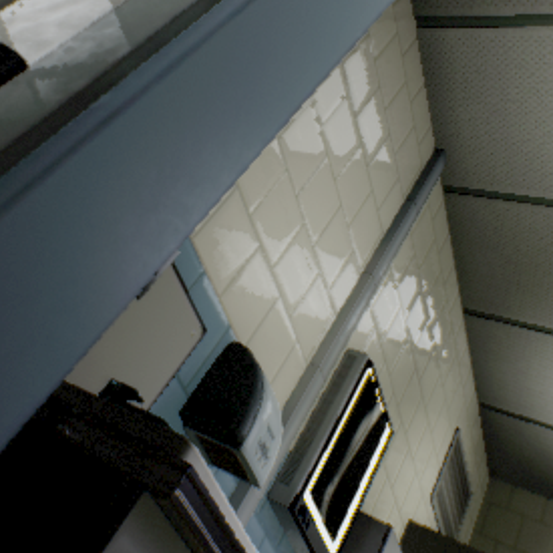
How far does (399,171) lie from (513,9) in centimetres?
87

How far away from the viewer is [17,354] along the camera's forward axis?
2.14 ft

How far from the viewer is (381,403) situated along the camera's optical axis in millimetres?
3051

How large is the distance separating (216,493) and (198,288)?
909 mm

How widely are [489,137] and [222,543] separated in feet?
8.43

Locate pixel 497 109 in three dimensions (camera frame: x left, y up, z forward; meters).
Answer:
(-1.05, 0.81, 2.97)

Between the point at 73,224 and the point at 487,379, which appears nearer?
the point at 73,224

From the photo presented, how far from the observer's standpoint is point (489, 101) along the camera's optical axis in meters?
2.96

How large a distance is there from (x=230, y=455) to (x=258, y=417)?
0.13m

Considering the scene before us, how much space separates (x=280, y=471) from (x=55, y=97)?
2105 mm

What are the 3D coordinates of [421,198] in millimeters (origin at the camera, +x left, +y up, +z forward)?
(-711, 407, 3153)

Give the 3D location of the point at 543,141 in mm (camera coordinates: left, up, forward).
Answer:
(-1260, 651, 2978)

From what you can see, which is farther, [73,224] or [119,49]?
[119,49]

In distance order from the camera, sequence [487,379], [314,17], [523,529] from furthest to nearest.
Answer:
1. [523,529]
2. [487,379]
3. [314,17]

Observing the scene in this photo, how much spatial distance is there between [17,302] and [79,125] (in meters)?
0.20

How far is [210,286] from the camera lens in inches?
78.2

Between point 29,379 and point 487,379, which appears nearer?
point 29,379

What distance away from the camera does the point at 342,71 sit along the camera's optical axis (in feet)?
7.82

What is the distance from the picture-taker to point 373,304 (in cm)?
303

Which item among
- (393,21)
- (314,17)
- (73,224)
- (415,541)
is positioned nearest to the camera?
(73,224)

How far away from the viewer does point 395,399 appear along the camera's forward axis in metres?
3.48

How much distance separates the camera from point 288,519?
2583mm

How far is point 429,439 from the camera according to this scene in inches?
160
